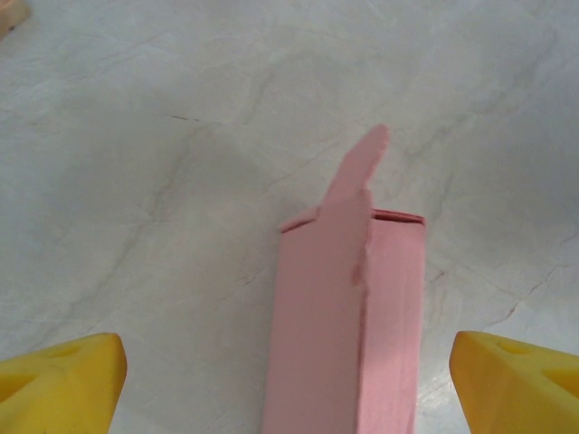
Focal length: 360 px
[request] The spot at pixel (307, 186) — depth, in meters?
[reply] 0.234
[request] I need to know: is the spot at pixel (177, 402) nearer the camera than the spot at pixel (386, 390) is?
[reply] no
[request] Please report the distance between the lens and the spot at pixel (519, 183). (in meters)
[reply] 0.246
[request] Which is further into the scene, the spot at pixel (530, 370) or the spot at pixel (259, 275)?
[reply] spot at pixel (259, 275)
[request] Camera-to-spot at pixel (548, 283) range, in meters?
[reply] 0.240
